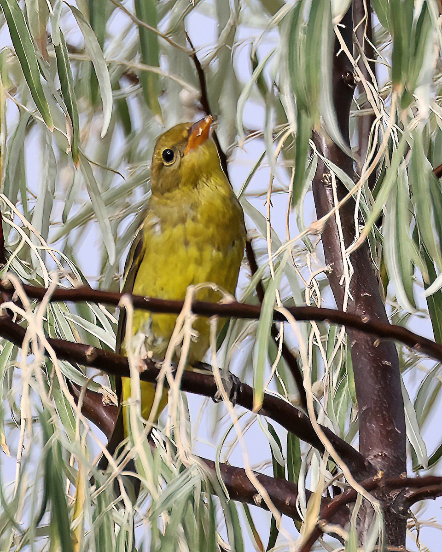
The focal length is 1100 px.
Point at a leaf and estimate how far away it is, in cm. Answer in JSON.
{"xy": [265, 334], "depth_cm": 40.2}
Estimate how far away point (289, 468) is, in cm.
54.5
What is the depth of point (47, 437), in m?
0.457
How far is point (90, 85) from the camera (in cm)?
57.6
